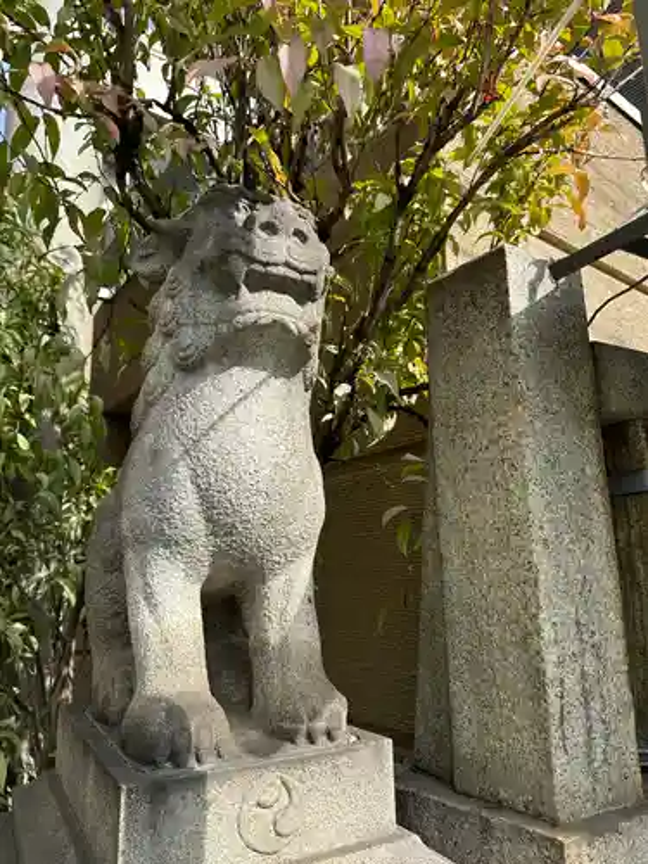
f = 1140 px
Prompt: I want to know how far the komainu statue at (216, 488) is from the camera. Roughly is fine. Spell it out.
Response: Five feet

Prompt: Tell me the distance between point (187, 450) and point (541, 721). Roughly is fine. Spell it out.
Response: Two feet

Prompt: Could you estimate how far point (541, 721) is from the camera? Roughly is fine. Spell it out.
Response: Five feet

